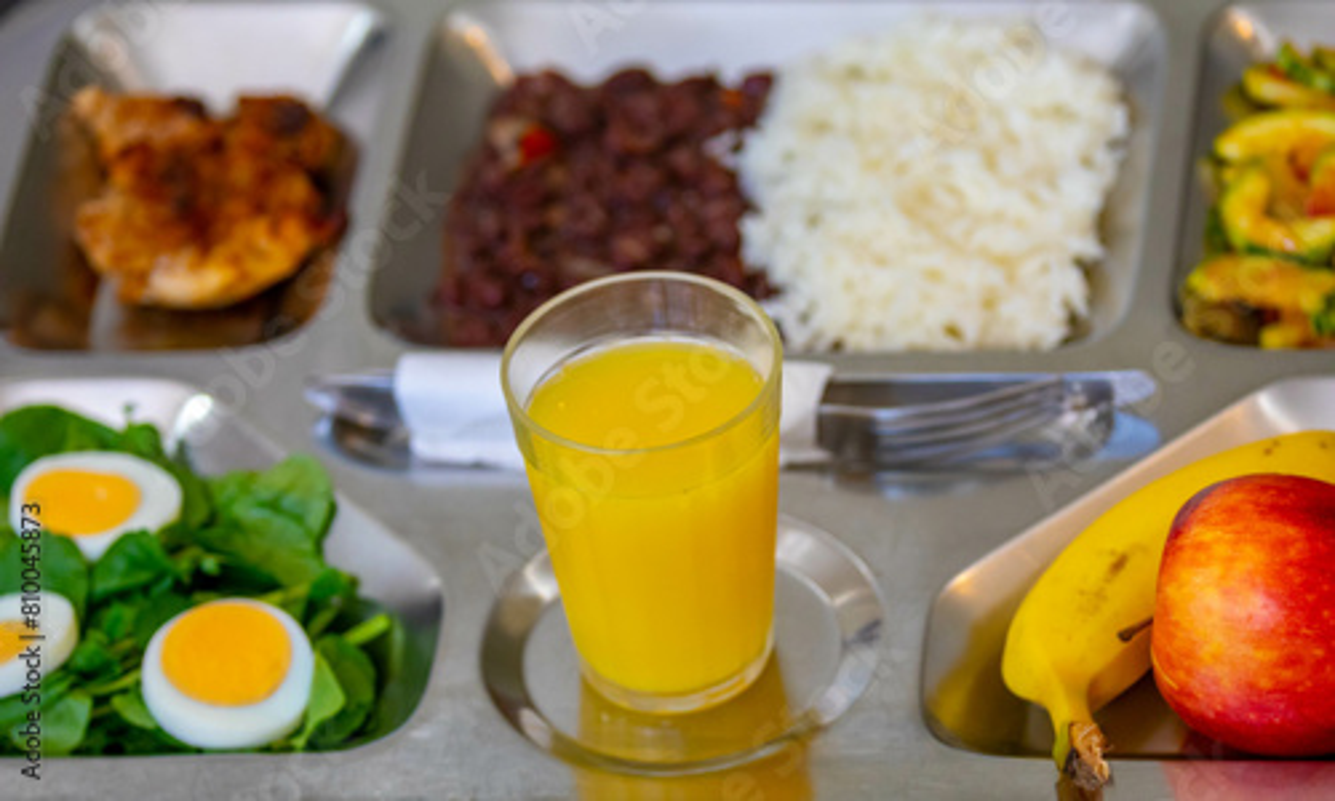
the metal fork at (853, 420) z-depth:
56 cm
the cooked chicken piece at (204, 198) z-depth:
66 cm
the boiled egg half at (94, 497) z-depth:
52 cm
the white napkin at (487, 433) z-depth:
56 cm
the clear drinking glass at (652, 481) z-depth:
44 cm
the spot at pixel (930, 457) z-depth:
55 cm
